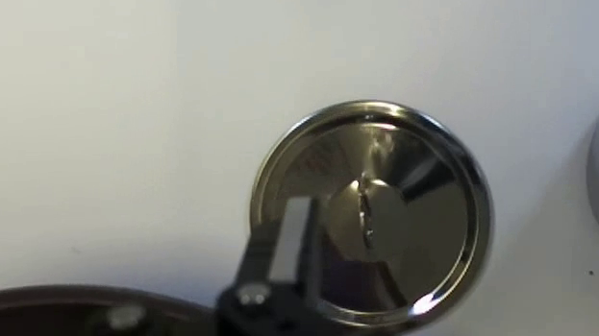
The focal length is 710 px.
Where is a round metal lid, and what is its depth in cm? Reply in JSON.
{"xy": [370, 156], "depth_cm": 29.3}
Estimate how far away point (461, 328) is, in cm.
30.3
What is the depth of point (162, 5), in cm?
29.6
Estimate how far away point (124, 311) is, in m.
0.110
